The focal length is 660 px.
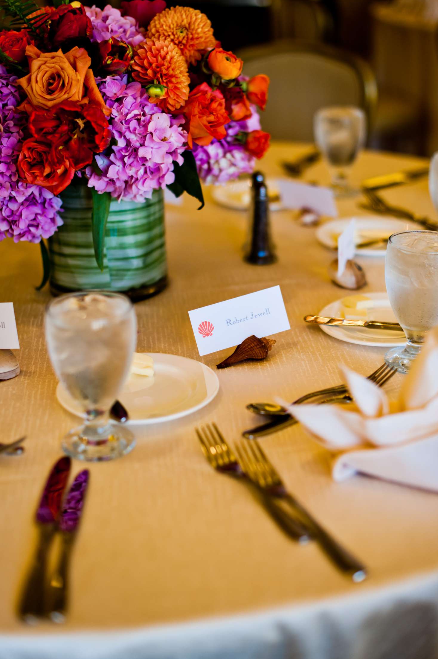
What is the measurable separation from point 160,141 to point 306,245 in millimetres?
534

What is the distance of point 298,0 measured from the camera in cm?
438

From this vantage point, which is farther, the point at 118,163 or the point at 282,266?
the point at 282,266

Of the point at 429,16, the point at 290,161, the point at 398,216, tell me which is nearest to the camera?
the point at 398,216

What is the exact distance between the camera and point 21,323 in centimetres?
104

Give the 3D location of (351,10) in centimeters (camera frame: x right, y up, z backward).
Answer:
(125, 299, -614)

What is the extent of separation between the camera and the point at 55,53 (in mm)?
825

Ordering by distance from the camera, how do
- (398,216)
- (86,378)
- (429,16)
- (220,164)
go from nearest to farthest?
(86,378), (220,164), (398,216), (429,16)

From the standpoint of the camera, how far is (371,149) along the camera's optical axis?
372 centimetres

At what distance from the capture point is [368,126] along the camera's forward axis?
86.3 inches

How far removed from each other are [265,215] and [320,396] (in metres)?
0.53

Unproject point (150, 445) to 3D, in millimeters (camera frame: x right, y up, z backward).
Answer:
(-76, -128, -730)

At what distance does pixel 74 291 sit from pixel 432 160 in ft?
2.37

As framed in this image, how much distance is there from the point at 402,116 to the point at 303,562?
3.33 meters

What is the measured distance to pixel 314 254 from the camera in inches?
51.5

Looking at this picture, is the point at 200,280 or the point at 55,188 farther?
the point at 200,280

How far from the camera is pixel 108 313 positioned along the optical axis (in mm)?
706

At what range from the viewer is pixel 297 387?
0.85 m

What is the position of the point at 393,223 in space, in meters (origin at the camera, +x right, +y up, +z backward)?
(0.37, 0.23, -1.41)

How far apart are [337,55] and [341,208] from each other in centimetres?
101

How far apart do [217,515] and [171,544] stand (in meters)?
0.06

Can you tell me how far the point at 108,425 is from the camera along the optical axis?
0.74m

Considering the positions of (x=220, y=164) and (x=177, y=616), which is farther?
(x=220, y=164)
